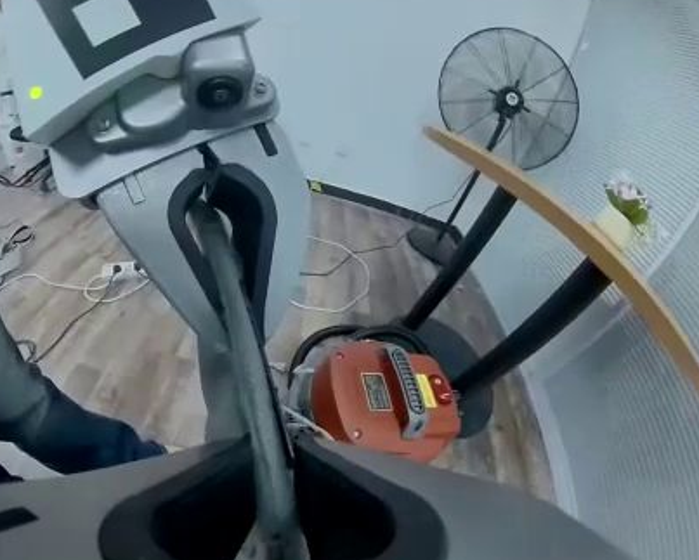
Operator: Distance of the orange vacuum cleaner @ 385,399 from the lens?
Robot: 37.5 centimeters or so.
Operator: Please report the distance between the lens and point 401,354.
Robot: 40.2 centimeters from the camera.
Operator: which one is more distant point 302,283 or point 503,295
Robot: point 503,295
